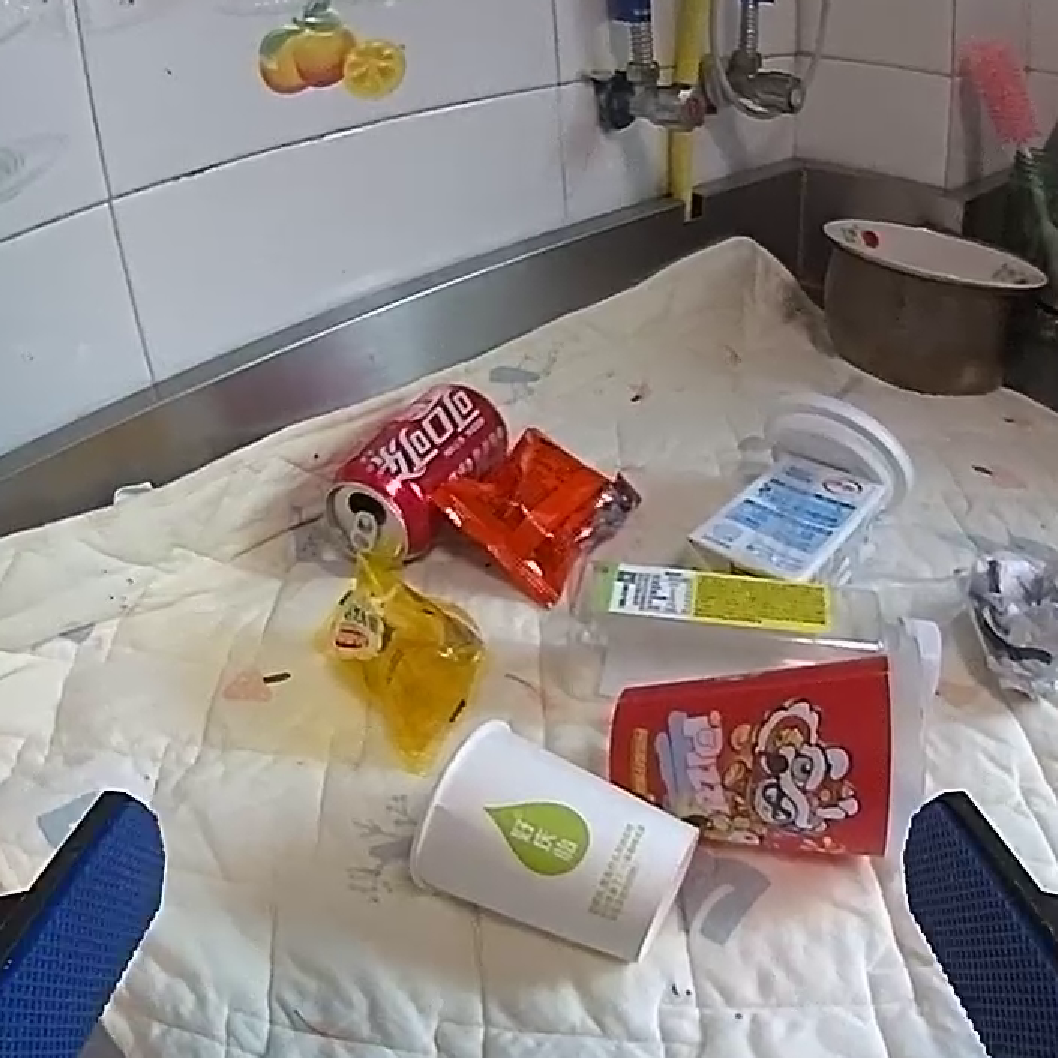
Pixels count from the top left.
Which one's nearer, the red snack wrapper located at (538, 509) or the white paper cup located at (538, 841)? white paper cup
How far from the camera would you say the red soda can located at (453, 434) is, in centimeters? A rough figure will do. 52
Tell me how long the white paper cup located at (538, 841) is, end to end. I need it in centimeters. A rough figure will do. 9
